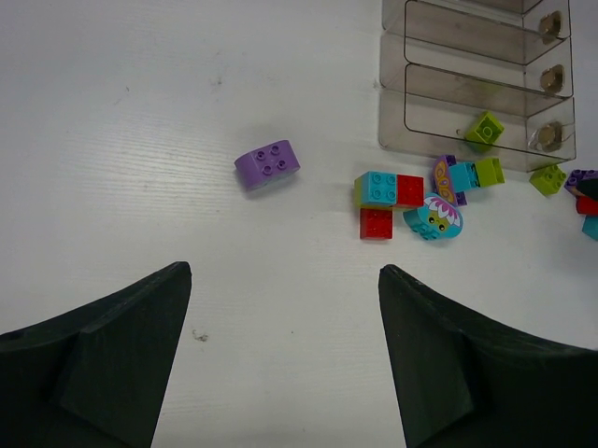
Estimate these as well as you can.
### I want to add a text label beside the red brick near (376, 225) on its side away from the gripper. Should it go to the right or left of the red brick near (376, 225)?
right

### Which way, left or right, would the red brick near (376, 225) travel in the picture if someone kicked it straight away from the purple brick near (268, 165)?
right

